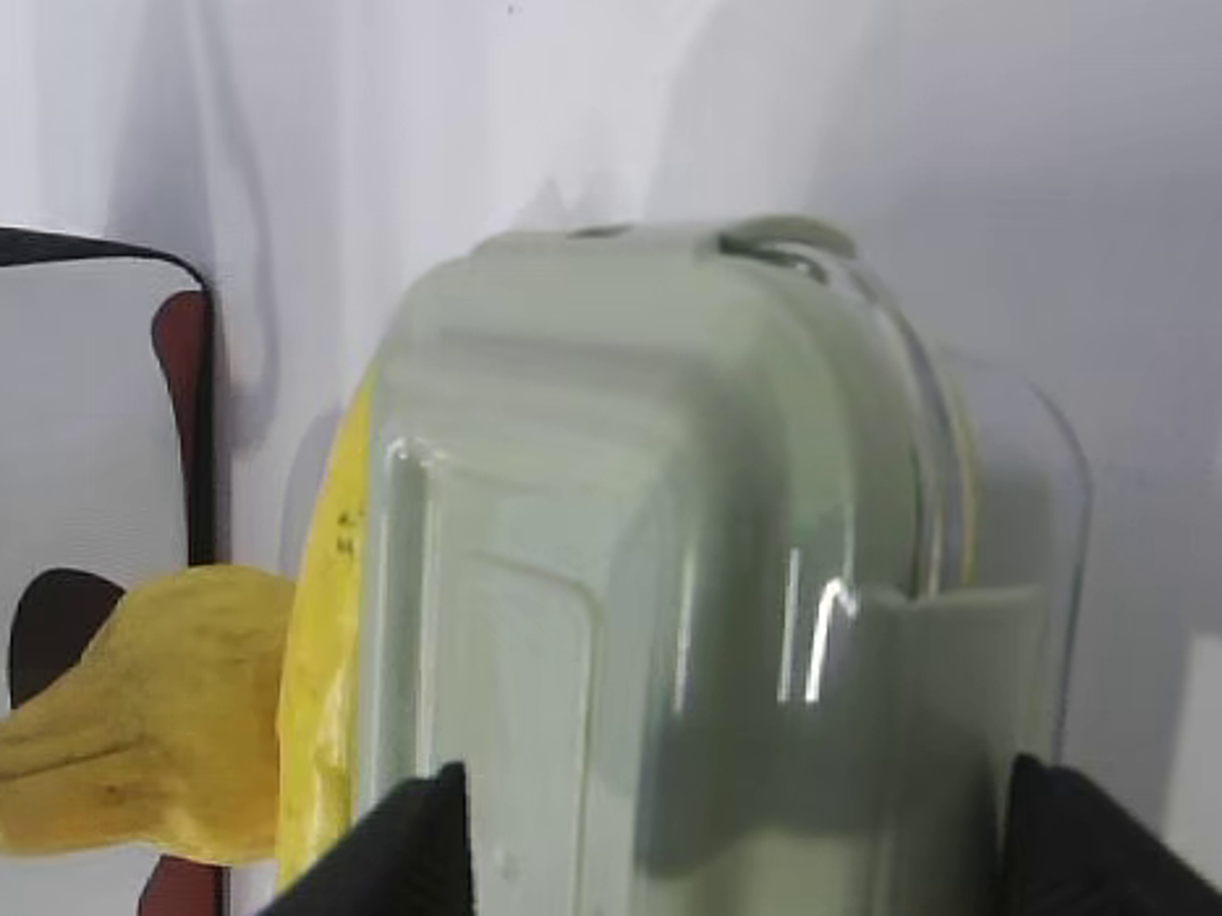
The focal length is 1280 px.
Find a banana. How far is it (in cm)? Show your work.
Pixel: (150, 744)
Edges: (118, 840), (128, 592)
Apparent size = sqrt((128 - 118)^2 + (840 - 592)^2) = 248 px
Real size: about 5.8 cm
Distance = focal length * real size / apparent size = 1280 * 5.8 / 248 = 29.9 cm
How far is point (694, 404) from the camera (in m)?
0.12
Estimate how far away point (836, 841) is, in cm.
11.7
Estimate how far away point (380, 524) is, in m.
0.17
